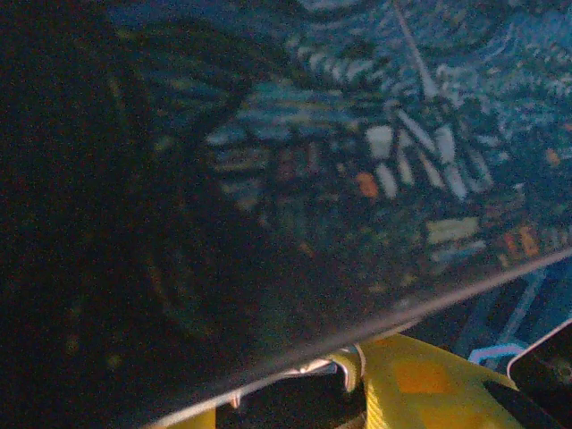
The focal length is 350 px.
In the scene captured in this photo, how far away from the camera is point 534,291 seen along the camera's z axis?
2.033 feet

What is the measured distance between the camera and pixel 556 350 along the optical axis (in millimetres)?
137

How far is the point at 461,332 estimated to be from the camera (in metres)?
0.671

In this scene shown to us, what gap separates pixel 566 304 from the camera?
59.2 centimetres

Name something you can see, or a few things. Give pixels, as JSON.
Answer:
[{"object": "painted tin", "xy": [358, 134]}]

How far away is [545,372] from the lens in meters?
0.136
